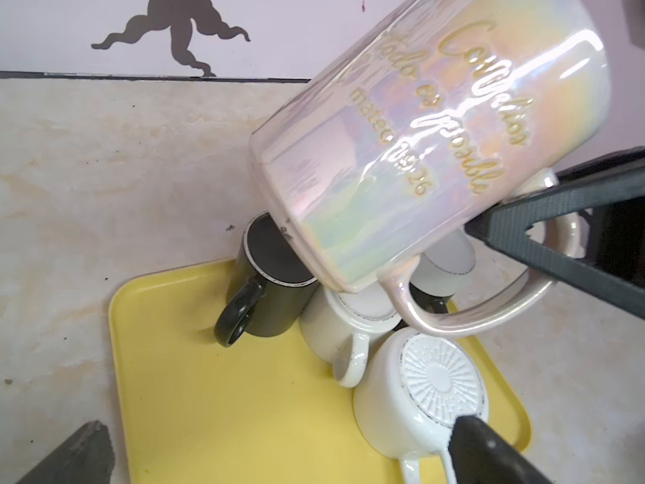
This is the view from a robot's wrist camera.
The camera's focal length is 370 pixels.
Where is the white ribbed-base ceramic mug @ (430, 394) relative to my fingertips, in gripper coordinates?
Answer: Right: 4.7 inches, down: 5.7 inches, forward: 5.6 inches.
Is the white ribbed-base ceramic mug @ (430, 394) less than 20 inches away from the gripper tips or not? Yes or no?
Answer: Yes.
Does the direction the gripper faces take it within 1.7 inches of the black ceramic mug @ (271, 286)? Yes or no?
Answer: No.
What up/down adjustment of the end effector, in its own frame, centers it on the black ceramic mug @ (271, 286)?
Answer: Down: 3.3 inches.
